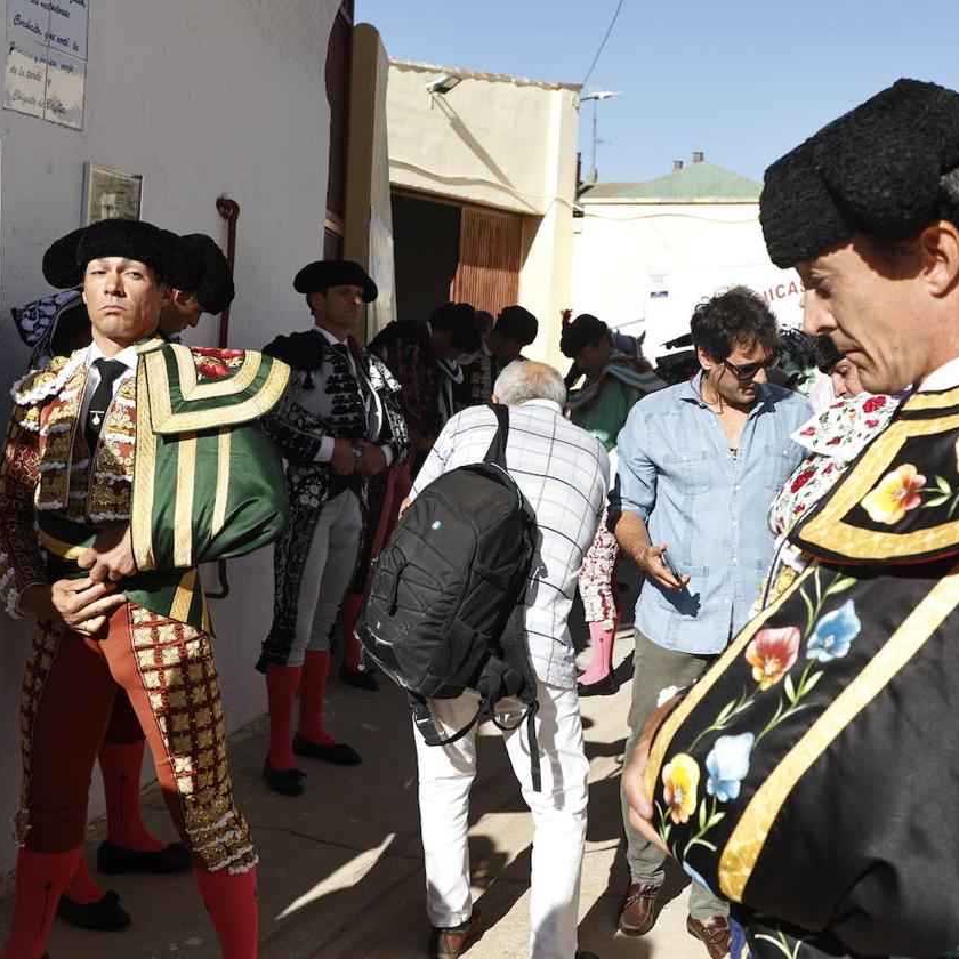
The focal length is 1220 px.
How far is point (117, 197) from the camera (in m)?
4.00
